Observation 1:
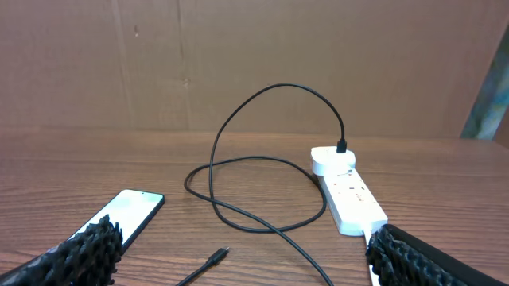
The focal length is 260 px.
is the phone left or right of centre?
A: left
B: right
A
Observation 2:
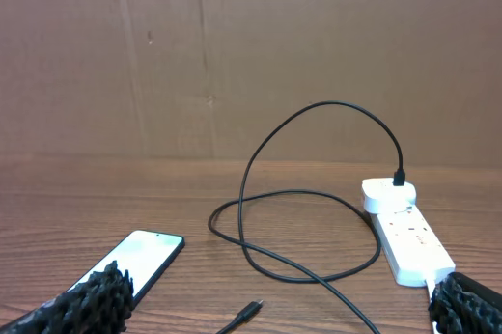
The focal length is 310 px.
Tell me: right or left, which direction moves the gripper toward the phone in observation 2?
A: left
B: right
A
